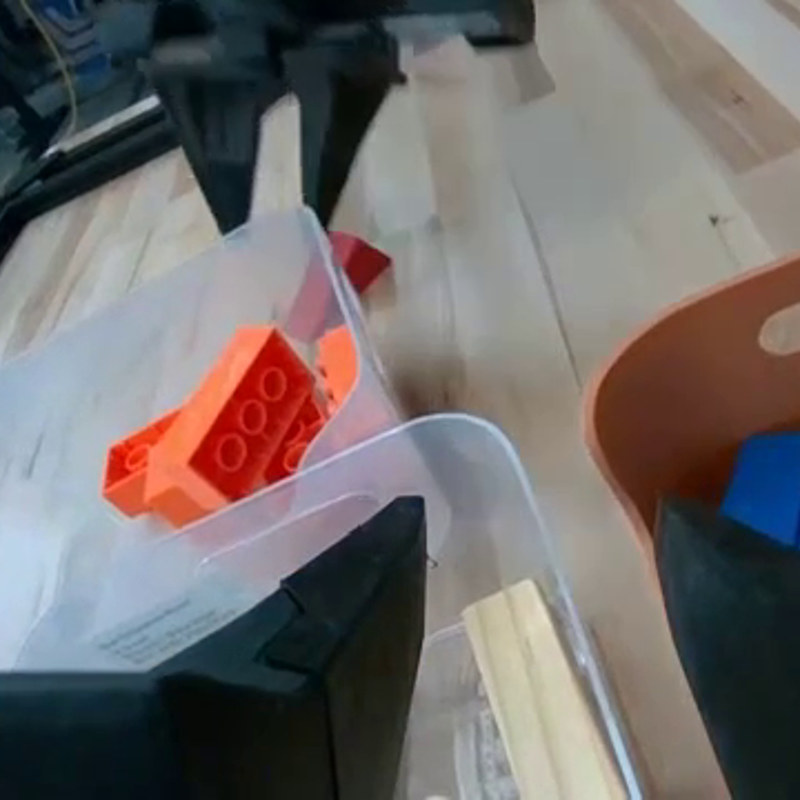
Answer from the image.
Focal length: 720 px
If the image were flipped left-to-right, on which side of the stray blue block at x=781, y=498 would the orange brick at x=127, y=456 be, right or left? Format: JSON -> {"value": "right"}
Suppose a radar at the camera lens pinged once. Would the echo off the stray blue block at x=781, y=498 arrive after the echo off the orange brick at x=127, y=456? Format: JSON -> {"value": "no"}
Someone behind the camera is looking at the orange brick at x=127, y=456. Which way should they turn their head to see the stray blue block at x=781, y=498, left or right? Format: JSON -> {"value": "right"}
